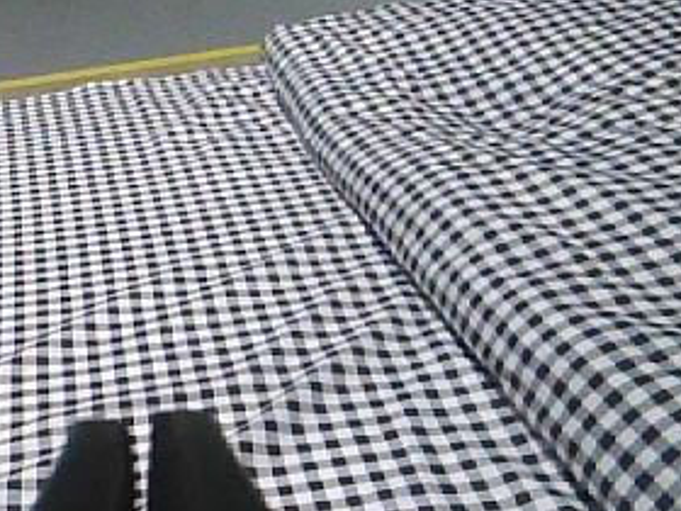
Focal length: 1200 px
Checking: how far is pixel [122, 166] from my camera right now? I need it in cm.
129.0 centimetres.

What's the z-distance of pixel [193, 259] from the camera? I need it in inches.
43.1 inches.

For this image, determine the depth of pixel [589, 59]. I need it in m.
1.281 metres.

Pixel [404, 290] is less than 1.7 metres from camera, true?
Yes.

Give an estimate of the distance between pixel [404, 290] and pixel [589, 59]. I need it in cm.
39.4 centimetres.

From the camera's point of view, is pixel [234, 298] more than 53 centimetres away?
Yes.

